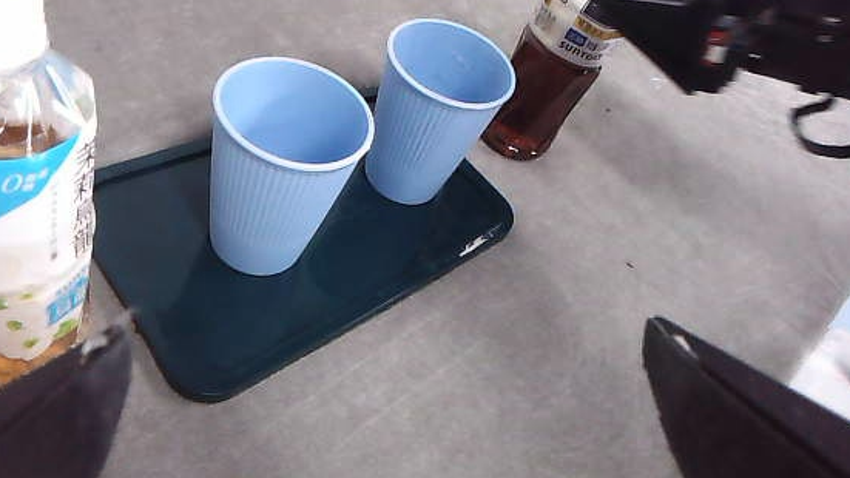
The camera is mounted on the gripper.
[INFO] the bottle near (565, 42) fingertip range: 0.401 m
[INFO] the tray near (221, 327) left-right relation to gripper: left
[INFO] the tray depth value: 0.386 m
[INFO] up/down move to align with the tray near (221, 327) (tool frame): 0.144 m down
